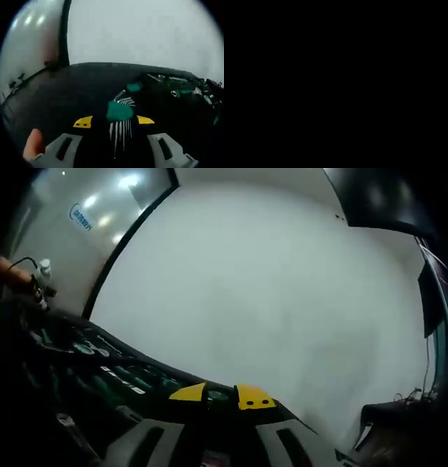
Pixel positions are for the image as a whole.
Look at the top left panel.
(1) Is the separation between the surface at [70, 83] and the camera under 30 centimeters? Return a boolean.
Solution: True
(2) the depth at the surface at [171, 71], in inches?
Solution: The camera is 14.5 inches from the surface at [171, 71].
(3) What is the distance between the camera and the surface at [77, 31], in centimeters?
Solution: The surface at [77, 31] sits about 41.7 centimeters away.
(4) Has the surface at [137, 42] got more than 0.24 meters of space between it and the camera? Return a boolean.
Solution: True
